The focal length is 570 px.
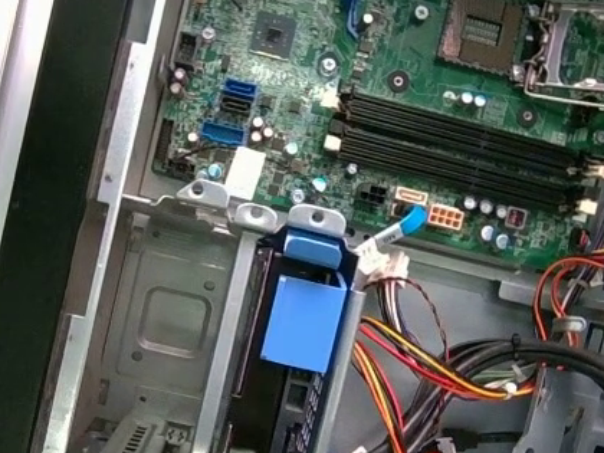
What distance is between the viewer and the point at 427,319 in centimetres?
32.8

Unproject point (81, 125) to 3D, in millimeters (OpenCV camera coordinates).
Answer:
(-58, -26, 149)

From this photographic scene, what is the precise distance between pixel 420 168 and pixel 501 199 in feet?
0.16

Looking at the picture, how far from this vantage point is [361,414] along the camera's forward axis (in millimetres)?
321

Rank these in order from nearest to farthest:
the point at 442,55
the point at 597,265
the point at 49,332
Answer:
the point at 49,332 → the point at 597,265 → the point at 442,55

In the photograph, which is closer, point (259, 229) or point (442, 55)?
point (259, 229)

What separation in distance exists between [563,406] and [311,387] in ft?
0.56

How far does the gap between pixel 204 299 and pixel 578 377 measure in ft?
0.65

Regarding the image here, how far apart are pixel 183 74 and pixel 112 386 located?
0.17 meters

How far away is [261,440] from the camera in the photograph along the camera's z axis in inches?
6.69

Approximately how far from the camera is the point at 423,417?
0.27 meters

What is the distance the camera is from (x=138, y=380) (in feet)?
1.02

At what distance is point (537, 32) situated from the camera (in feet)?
1.06

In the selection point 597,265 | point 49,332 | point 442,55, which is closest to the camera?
point 49,332

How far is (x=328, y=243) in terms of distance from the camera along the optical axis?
166 mm

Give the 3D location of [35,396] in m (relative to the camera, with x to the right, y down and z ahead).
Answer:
(-0.071, 0.045, 0.144)

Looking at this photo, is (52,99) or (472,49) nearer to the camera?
(52,99)

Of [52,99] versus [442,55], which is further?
[442,55]

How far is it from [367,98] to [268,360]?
0.18 metres

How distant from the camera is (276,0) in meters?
0.31

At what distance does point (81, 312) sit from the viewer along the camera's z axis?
0.503ft

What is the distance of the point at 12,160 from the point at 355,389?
0.763 ft

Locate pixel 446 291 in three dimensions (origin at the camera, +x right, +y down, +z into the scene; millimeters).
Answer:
(83, 38, 330)
